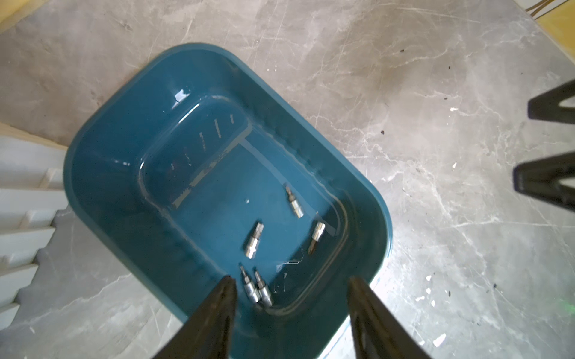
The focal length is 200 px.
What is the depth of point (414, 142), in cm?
24.8
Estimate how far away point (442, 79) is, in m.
0.261
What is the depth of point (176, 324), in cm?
20.2
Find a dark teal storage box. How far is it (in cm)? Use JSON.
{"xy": [184, 157], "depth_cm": 21.6}
